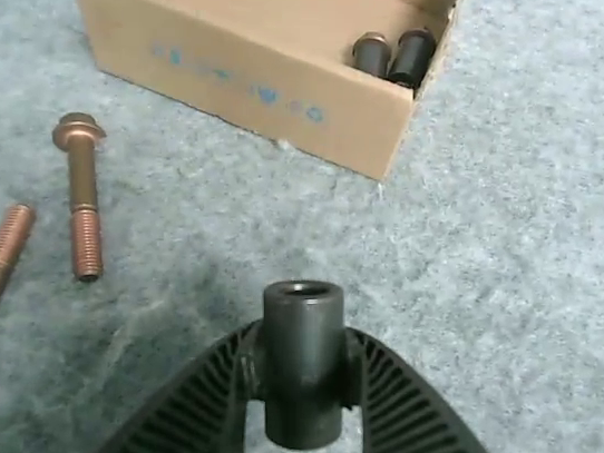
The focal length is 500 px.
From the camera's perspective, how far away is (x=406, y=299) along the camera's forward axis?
199 millimetres

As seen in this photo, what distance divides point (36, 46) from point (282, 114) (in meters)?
0.134

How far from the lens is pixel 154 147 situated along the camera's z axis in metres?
0.231

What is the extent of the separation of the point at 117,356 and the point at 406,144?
161mm

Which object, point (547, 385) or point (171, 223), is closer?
point (547, 385)

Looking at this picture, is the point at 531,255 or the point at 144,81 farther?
the point at 144,81

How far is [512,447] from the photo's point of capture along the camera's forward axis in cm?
17.0

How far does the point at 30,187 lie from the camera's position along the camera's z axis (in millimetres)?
212

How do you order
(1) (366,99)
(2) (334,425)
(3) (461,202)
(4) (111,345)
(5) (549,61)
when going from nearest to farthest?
1. (2) (334,425)
2. (4) (111,345)
3. (1) (366,99)
4. (3) (461,202)
5. (5) (549,61)

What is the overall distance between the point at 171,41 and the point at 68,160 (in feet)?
0.214

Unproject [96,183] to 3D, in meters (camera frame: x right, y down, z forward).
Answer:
(-0.086, -0.018, 0.217)

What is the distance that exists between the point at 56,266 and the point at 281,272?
0.084 m

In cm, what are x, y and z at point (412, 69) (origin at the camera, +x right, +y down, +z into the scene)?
(5.6, -8.0, 25.5)

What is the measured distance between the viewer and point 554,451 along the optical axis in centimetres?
17.1

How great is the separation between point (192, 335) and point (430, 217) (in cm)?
11.5

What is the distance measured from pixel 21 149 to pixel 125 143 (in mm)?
41

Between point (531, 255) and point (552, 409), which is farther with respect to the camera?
point (531, 255)

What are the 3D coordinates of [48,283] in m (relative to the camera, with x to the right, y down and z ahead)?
(-0.092, 0.021, 0.189)

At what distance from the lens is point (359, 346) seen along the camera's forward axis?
11.6cm

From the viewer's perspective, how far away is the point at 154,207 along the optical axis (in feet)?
0.699

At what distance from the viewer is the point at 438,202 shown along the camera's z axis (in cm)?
23.0

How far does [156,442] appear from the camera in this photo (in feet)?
0.276

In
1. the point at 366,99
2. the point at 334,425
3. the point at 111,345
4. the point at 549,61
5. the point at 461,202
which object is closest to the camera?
the point at 334,425
